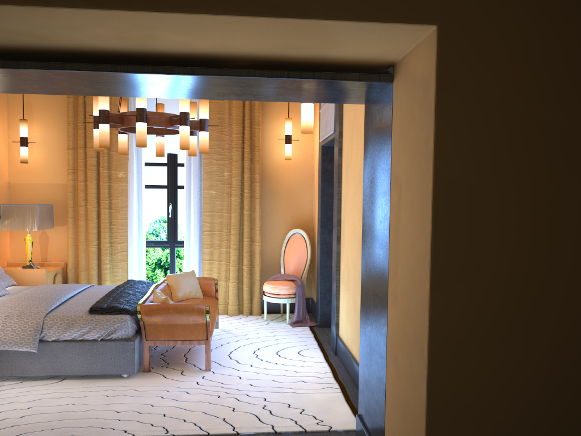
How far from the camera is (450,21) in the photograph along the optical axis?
6.31ft

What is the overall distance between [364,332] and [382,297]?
47 centimetres

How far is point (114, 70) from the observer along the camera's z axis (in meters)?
2.34

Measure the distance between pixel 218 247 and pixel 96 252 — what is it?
151 cm

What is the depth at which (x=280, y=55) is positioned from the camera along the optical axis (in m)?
2.34

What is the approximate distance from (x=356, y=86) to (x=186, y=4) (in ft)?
3.39

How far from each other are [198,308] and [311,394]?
3.97ft

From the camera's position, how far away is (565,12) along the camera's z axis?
6.44 ft

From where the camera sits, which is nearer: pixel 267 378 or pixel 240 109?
pixel 267 378

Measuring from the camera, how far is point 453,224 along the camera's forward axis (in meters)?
1.97

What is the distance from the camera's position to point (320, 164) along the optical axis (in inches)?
234

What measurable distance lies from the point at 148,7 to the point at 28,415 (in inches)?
117

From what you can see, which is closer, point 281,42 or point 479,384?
point 479,384

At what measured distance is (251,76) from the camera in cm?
241

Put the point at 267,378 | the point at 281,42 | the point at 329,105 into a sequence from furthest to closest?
the point at 329,105 > the point at 267,378 > the point at 281,42

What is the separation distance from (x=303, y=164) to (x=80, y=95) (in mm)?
4078

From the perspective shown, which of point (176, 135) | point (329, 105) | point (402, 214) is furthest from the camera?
point (176, 135)

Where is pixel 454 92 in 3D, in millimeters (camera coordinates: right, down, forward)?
(631, -523, 1939)

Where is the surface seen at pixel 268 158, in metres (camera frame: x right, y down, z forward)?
(-0.29, -0.93, 6.66)

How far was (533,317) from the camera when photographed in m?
2.03

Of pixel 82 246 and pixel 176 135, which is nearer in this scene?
pixel 82 246

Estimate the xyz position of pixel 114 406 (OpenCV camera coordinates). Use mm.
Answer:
(-1280, 1294, 3667)

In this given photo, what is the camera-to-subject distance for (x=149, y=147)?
6724mm
